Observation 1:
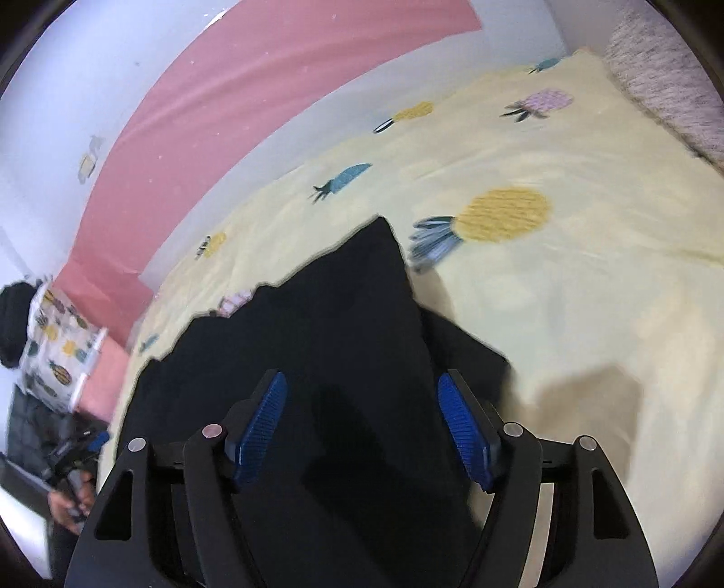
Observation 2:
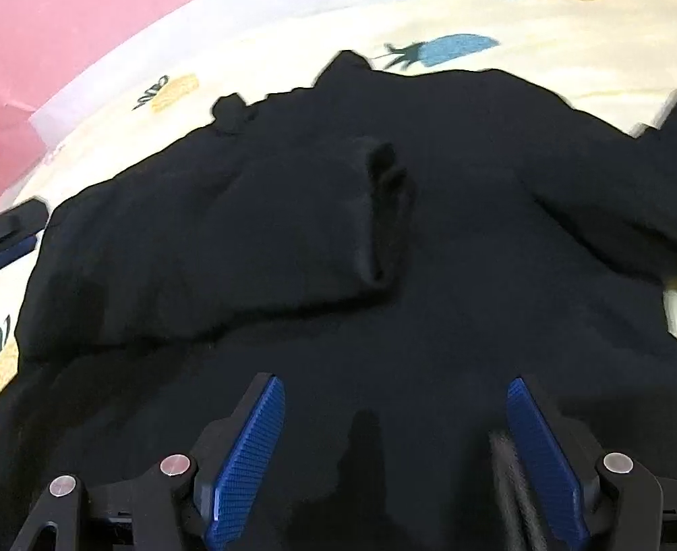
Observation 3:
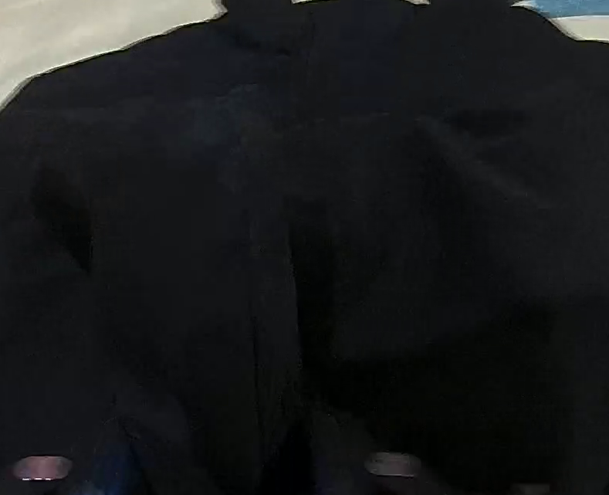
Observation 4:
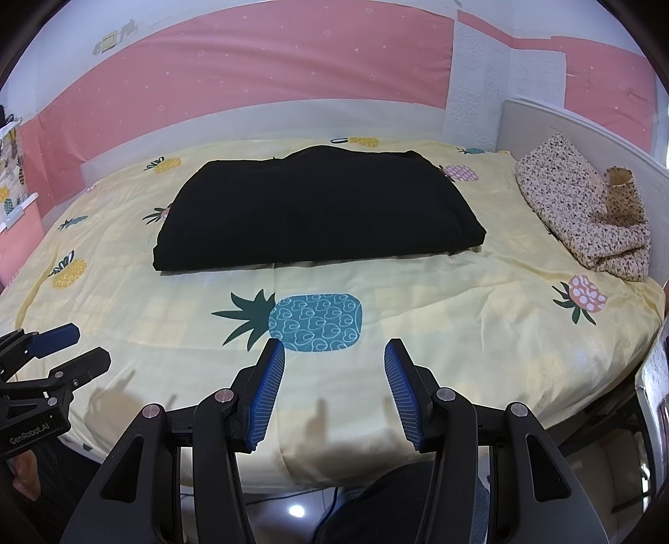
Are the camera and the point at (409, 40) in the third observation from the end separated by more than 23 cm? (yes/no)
yes

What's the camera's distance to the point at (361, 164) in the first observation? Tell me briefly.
Roughly 55.6 cm from the viewpoint.

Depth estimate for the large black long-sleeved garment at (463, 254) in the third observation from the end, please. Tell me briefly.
Estimated at 19.8 cm.

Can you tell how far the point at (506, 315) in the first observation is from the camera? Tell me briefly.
About 20.6 cm from the camera.

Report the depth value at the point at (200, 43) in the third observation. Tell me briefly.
Roughly 25.8 cm from the viewpoint.

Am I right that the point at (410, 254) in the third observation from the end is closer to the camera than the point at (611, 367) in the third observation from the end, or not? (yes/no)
no

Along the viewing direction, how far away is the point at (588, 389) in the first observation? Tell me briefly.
It's about 13.1 cm away.

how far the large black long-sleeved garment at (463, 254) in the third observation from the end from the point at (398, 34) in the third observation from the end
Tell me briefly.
I get 46.4 cm.

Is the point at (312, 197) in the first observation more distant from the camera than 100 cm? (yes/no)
no

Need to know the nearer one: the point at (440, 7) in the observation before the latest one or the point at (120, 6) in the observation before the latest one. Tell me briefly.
Pretty sure it's the point at (440, 7) in the observation before the latest one.

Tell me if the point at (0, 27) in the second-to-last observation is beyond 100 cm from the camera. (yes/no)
no

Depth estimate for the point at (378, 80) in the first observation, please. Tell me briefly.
Roughly 56.4 cm from the viewpoint.

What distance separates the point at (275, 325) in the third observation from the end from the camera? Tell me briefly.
I'd say 21.0 cm.

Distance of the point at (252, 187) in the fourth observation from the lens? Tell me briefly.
I'd estimate 38.3 cm.

